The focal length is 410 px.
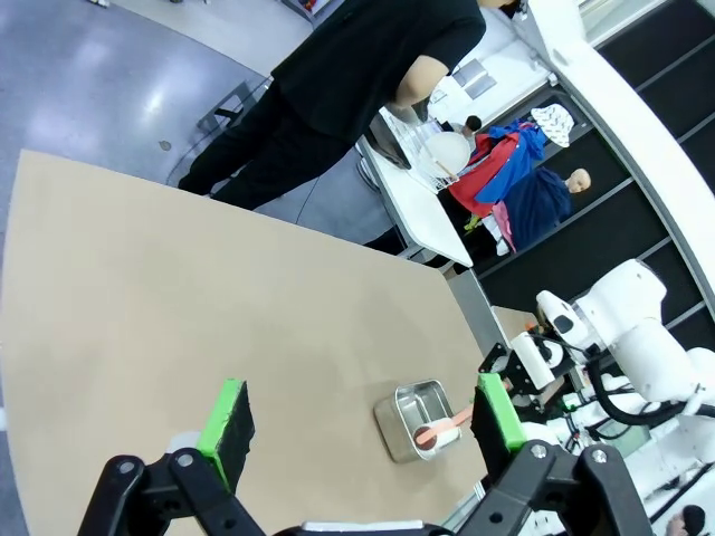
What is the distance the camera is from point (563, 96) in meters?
4.231

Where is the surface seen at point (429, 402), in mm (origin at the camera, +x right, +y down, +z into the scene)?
(136, 238, 722)

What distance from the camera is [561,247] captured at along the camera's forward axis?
423.5 centimetres

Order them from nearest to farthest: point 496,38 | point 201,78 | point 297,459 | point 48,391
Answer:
point 48,391 → point 297,459 → point 201,78 → point 496,38

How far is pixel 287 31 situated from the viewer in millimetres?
3802

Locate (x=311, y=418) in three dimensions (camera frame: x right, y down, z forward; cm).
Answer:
(-6.1, 19.4, 52.4)

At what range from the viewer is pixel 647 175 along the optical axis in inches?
136.19

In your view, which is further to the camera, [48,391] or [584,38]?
[584,38]

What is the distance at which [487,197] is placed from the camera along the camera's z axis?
215.8 cm

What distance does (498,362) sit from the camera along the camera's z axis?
0.599 meters

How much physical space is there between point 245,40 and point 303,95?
9.061ft

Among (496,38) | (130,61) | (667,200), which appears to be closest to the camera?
(130,61)

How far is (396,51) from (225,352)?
966 millimetres

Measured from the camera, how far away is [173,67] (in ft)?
7.676

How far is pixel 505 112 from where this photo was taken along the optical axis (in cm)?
472.3

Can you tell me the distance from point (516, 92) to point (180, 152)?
170.33 inches

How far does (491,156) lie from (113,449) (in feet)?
7.199

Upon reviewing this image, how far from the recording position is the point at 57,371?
0.972ft

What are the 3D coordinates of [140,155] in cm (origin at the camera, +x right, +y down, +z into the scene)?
(-106.2, -58.3, 174.2)

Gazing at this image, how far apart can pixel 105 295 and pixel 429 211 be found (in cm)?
145.2

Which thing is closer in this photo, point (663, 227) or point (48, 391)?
point (48, 391)

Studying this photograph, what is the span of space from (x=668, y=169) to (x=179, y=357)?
471.6 cm

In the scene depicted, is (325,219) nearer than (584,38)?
Yes
